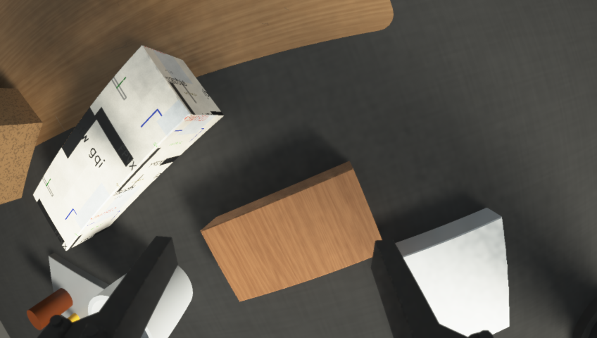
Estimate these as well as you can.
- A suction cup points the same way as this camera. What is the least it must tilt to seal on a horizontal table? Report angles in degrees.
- about 11°
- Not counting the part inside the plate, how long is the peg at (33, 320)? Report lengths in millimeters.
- about 60 millimeters
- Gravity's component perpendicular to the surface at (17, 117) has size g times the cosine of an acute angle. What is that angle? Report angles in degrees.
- about 90°
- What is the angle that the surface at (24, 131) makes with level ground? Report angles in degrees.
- about 90°
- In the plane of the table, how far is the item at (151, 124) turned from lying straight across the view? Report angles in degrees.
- about 38°
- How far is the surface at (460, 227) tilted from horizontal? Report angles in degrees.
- about 90°
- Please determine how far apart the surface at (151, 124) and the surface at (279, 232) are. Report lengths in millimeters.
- about 111 millimeters
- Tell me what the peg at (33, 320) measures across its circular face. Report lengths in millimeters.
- about 27 millimeters
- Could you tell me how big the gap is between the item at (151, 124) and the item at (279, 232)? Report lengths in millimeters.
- about 59 millimeters
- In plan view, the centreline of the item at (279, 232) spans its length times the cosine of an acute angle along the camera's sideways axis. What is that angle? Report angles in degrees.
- about 24°
